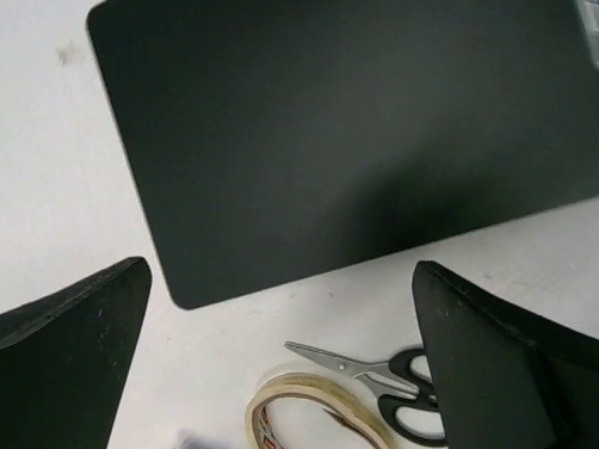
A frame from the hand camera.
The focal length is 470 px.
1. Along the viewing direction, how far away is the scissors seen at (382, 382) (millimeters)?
288
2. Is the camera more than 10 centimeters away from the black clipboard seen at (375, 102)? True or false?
True
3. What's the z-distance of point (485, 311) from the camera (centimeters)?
9.9
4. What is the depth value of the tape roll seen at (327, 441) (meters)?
0.300
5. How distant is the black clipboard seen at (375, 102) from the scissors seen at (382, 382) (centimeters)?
17.0
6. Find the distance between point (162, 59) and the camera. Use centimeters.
30.4
